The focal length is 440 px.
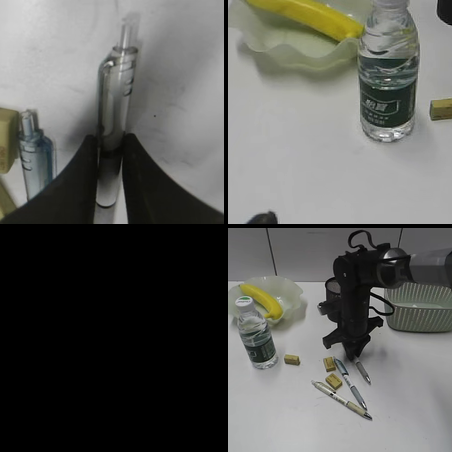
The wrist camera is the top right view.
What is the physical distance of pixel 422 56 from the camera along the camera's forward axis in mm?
560

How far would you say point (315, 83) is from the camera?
0.534m

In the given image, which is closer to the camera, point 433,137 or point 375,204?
point 375,204

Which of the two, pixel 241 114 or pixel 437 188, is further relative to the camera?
pixel 241 114

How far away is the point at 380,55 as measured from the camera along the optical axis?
0.388 metres

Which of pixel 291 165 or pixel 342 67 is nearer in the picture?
pixel 291 165

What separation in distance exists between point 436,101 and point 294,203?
0.616 ft

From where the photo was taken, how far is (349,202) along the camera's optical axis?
41.3 centimetres

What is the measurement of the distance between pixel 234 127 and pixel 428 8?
0.329 m

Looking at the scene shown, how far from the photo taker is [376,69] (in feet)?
1.303

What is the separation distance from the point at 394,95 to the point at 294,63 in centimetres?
16.8

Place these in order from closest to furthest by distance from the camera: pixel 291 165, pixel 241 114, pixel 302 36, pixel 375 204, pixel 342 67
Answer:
pixel 375 204
pixel 291 165
pixel 241 114
pixel 342 67
pixel 302 36

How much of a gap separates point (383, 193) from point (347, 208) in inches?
1.52

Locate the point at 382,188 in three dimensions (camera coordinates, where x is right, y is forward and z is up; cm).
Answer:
(4.2, 42.1, -7.4)

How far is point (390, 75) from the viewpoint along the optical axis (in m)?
0.399

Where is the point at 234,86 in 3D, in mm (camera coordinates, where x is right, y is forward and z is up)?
(-127, 540, 31)

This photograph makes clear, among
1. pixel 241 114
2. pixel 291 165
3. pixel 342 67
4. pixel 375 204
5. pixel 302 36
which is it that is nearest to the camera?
pixel 375 204

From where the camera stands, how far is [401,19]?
0.371m

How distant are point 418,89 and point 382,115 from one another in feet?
0.332

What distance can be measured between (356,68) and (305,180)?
0.178 m

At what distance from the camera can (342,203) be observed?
412mm

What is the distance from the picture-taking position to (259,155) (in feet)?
1.509

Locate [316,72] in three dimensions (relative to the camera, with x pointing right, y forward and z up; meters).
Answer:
(-0.029, 0.549, 0.049)
